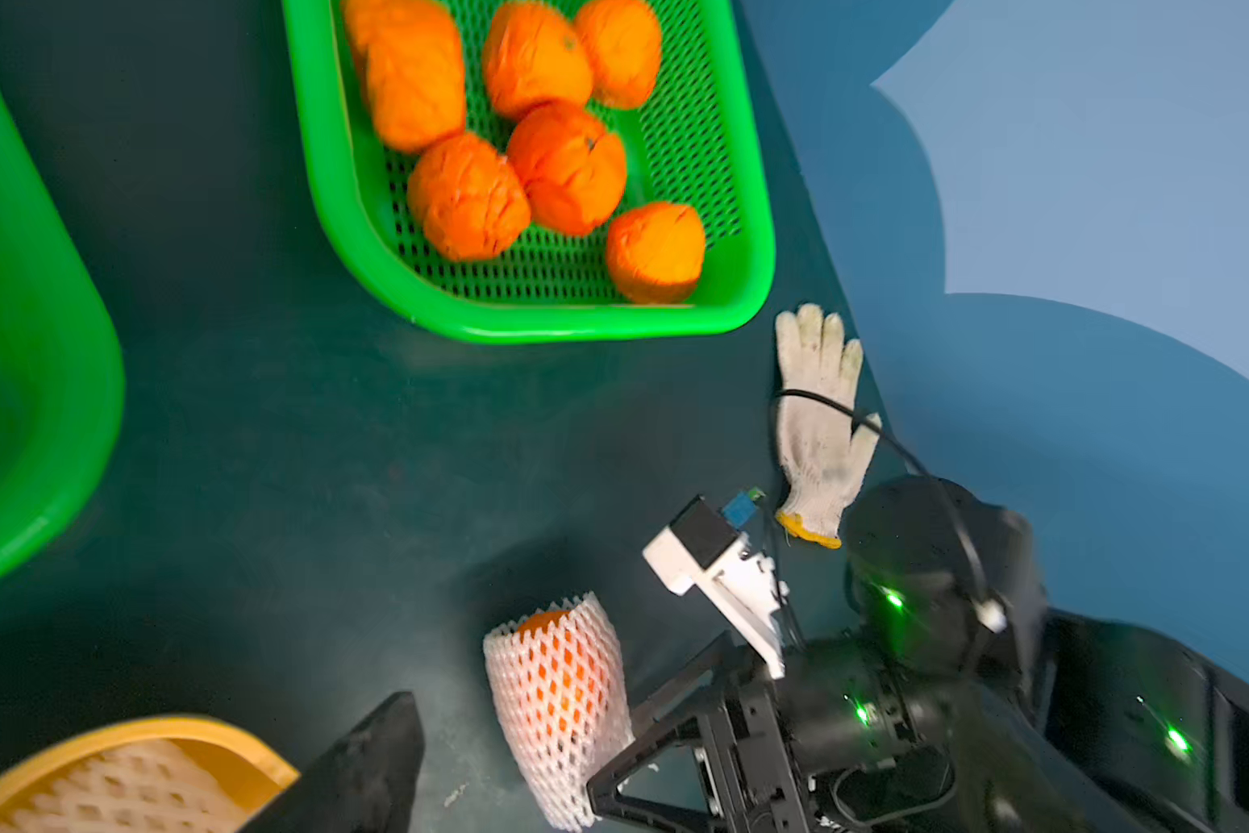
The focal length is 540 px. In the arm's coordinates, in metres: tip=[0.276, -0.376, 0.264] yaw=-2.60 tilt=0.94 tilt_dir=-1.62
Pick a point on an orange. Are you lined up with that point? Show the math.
Orange: at (543, 624)
Going straight down, the gripper lands at: (402, 595)
Error right in the image ≈ 0.059 m
Error up in the image ≈ -0.013 m
Image right, in the arm's axes = (cos(yaw), sin(yaw)) = (cos(-2.60), sin(-2.60)) = (-0.857, -0.516)
Image up, in the arm's axes = (-sin(yaw), cos(yaw)) = (0.516, -0.857)
Move = error right × image right + error up × image up = 0.059 × (-0.857, -0.516) + (-0.013) × (0.516, -0.857) = (-0.057, -0.019) m
New position = tip + move = (0.276, -0.376) + (-0.057, -0.019) = (0.219, -0.395) m
Length of the move = √((-0.057)² + (-0.019)²) = 0.060 m
Lined up (within 0.02 m)? 0.060 ≥ 0.02, so no
